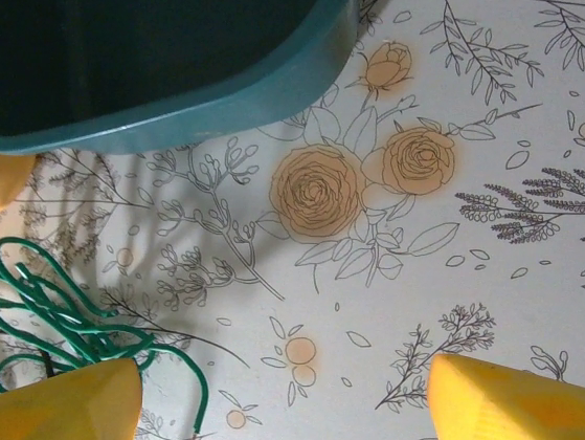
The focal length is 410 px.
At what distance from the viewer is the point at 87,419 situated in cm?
6.9

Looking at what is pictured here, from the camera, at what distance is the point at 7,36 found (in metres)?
0.170

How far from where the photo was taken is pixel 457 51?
155mm

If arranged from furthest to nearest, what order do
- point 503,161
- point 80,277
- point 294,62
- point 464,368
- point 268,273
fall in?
point 80,277, point 268,273, point 503,161, point 294,62, point 464,368

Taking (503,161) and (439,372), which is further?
(503,161)

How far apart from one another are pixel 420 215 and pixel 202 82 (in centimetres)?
10.9

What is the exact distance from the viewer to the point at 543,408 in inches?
2.83

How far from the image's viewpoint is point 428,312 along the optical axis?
154 millimetres

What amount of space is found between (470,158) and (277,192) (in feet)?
0.247

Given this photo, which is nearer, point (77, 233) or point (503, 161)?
point (503, 161)

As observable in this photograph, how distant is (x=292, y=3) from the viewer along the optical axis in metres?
0.170

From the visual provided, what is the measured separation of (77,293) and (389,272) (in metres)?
0.149

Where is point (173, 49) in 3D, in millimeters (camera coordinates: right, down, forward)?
(-55, -78, 185)

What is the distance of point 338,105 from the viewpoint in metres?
0.167

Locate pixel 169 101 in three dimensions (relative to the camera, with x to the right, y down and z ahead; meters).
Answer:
(-0.034, -0.033, 0.112)

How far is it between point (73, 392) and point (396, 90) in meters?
0.145

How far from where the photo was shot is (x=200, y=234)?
18.1cm

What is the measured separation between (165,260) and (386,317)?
0.329 ft

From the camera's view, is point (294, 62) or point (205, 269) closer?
point (294, 62)

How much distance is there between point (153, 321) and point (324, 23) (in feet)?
0.480

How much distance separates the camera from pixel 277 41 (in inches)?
6.73

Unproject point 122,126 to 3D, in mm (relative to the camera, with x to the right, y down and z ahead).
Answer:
(-49, -27, 116)

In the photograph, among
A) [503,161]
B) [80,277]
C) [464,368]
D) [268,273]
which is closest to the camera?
[464,368]
